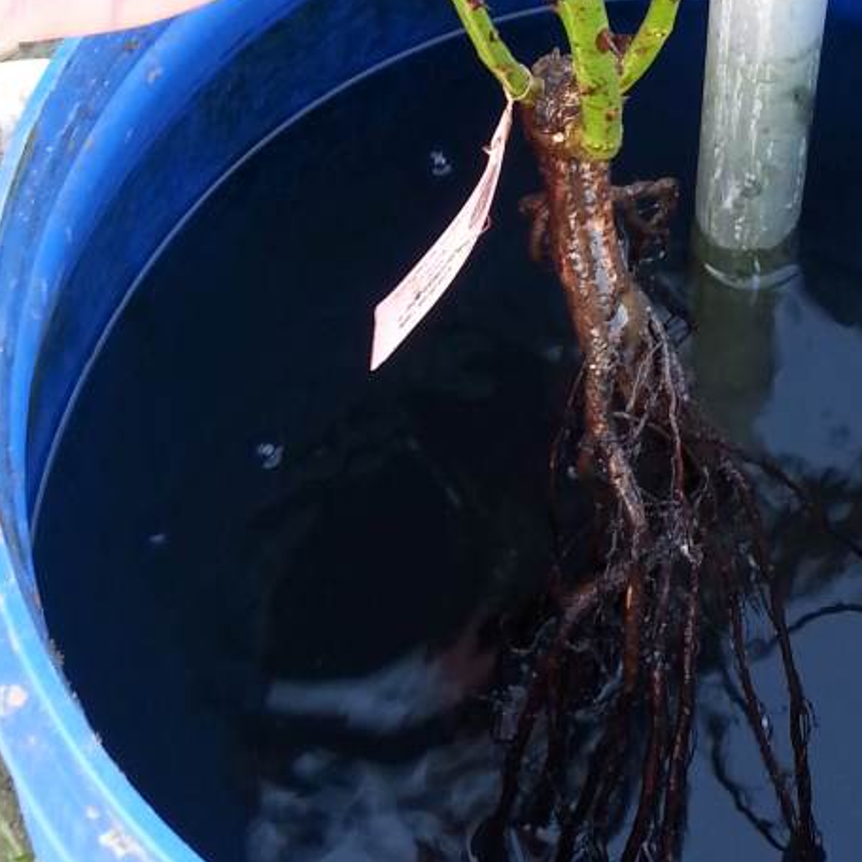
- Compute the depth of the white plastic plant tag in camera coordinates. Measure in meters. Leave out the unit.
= 0.852
